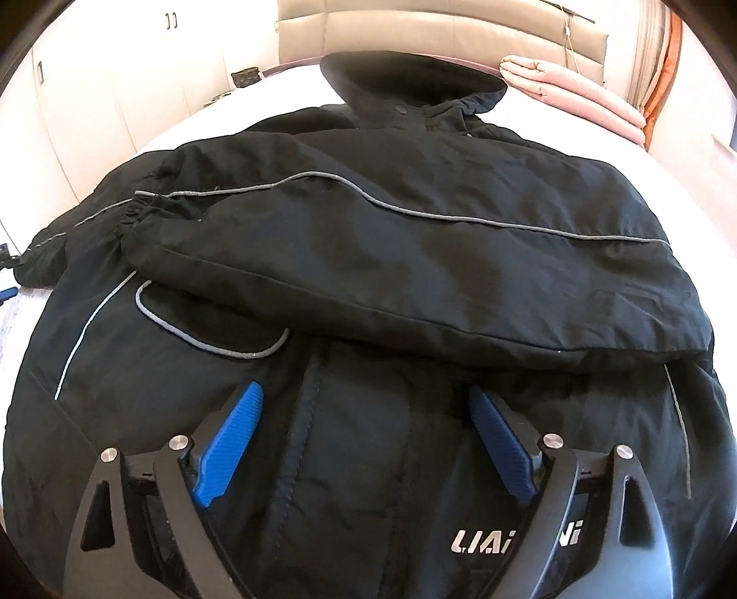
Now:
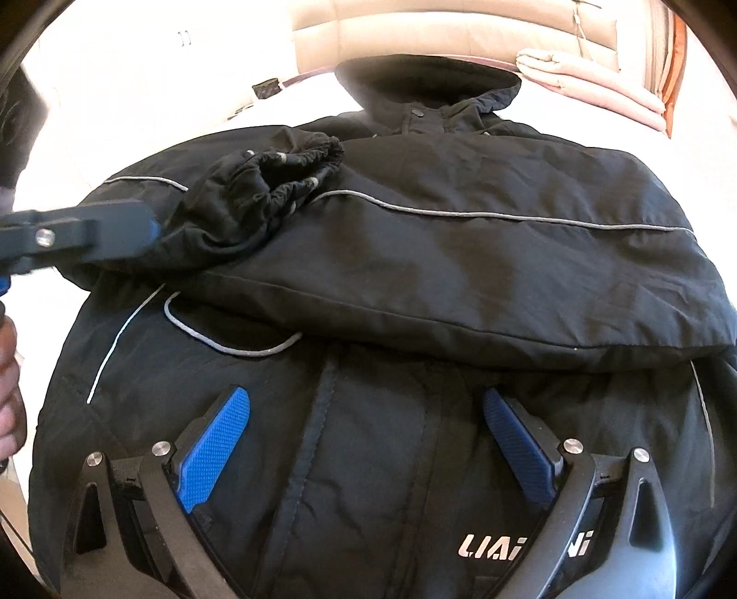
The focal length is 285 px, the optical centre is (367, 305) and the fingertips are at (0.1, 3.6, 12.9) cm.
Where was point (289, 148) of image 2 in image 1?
[276, 137]
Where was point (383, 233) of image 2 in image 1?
[371, 231]
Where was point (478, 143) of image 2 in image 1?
[462, 144]
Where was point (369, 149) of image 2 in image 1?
[354, 142]
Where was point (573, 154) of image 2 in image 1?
[554, 162]
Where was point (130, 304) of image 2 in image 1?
[98, 294]
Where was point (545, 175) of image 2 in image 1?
[527, 183]
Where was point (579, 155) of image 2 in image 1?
[560, 164]
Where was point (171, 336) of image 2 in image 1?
[144, 329]
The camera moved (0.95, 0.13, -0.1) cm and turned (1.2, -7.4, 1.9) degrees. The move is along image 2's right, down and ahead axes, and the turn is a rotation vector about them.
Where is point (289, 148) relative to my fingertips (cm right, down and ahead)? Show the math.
In image 1: (276, 137)
Lens distortion: too large to triangulate
Depth by eye ≈ 16.9 cm
Right of the camera ≈ -5.3 cm
Down from the camera ≈ -10.8 cm
Offset = (right, down, depth) - fingertips = (-5.3, -10.8, 16.9) - (0.1, 3.6, 12.9) = (-5.4, -14.4, 4.0) cm
Between the fingers? no
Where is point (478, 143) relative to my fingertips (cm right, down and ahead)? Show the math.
In image 1: (462, 144)
Lens distortion: too large to triangulate
Depth by eye ≈ 17.4 cm
Right of the camera ≈ 8.2 cm
Down from the camera ≈ -12.0 cm
Offset = (right, down, depth) - fingertips = (8.2, -12.0, 17.4) - (0.1, 3.6, 12.9) = (8.1, -15.6, 4.5) cm
Between the fingers? no
